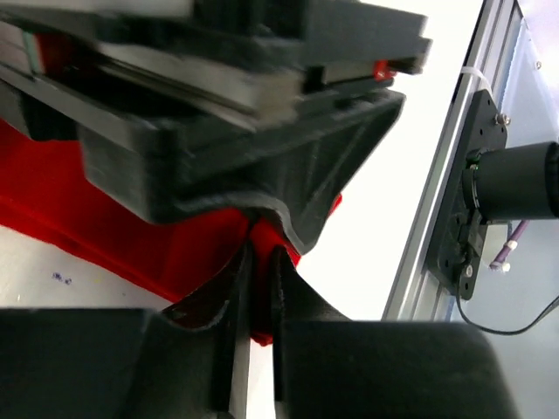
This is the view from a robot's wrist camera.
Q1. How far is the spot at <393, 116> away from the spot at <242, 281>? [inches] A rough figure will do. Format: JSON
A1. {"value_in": 3}

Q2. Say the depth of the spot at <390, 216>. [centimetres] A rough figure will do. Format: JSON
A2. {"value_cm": 24}

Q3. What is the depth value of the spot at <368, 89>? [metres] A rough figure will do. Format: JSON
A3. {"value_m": 0.09}

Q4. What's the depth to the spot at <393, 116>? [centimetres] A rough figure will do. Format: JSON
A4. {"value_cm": 12}

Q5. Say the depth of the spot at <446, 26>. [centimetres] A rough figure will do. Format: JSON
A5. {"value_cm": 32}

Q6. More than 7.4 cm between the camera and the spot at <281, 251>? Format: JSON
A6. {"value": true}

